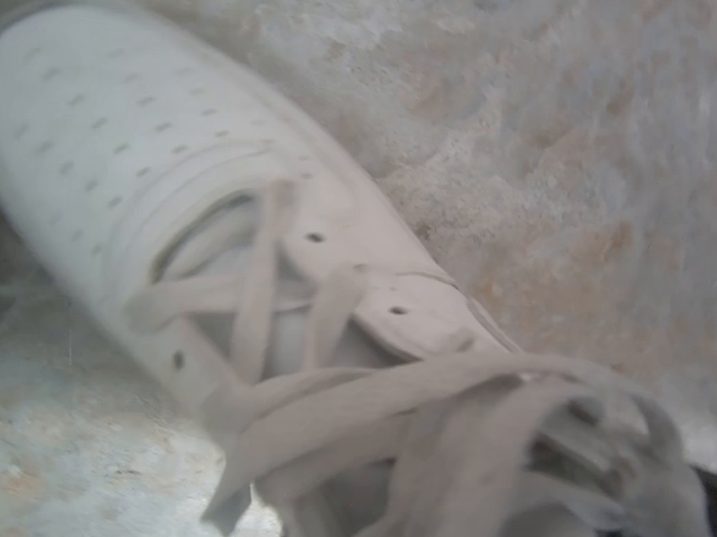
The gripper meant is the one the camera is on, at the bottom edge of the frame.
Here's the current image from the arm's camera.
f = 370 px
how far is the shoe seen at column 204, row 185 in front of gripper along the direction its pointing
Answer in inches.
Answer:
1.1 inches
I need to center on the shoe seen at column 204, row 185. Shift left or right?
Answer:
left
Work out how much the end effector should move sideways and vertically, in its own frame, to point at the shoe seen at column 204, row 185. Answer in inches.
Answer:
1.4 inches to the left, 3.0 inches up
